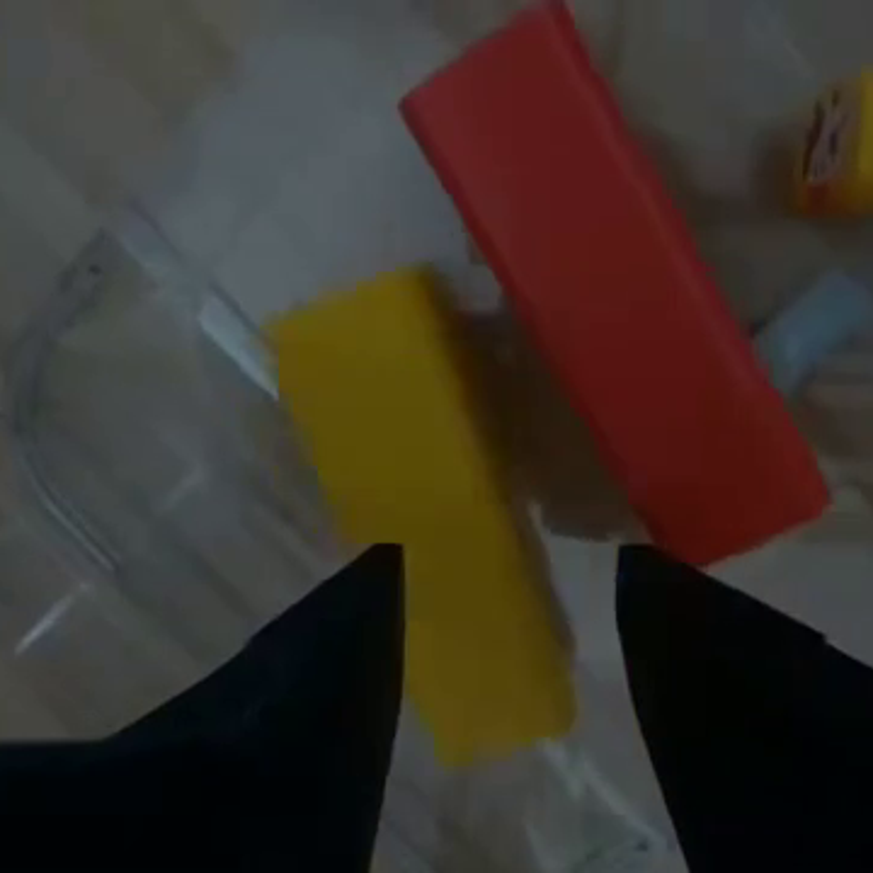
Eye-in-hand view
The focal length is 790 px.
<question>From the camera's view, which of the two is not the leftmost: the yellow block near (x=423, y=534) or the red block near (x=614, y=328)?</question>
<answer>the red block</answer>
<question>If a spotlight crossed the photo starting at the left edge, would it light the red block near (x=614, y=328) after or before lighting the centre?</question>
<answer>after</answer>
